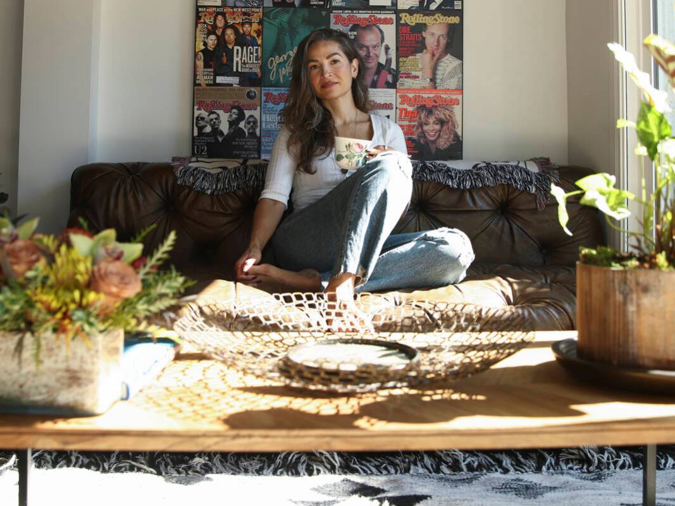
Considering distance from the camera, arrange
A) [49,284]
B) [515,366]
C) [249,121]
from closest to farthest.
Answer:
[49,284] → [515,366] → [249,121]

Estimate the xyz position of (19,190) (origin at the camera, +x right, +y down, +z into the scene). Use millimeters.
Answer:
(-1122, -222, 2314)

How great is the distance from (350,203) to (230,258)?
0.67 m

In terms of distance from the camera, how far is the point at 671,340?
0.70m

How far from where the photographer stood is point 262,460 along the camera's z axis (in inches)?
49.4

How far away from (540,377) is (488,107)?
6.30 ft

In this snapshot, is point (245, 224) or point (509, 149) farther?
point (509, 149)

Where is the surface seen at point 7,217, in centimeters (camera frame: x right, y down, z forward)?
(-30, -3, 60)

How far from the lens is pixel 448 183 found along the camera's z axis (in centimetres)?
214

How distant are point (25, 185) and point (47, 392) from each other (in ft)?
6.43

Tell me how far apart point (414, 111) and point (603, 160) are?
2.31 ft

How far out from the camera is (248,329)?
1.01 m

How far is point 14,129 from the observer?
2427 millimetres

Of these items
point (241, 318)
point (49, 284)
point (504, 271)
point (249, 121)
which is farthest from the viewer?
point (249, 121)

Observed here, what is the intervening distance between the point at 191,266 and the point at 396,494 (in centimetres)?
111

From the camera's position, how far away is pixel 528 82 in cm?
256

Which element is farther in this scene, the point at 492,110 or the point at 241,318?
the point at 492,110

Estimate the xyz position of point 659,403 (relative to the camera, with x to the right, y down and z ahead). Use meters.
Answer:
(0.33, 0.15, 0.66)

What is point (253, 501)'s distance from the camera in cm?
108

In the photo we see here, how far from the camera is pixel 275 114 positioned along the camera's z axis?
2483mm

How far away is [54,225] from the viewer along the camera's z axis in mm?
2347

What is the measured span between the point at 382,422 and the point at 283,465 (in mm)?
691

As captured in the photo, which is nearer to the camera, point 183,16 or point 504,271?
point 504,271
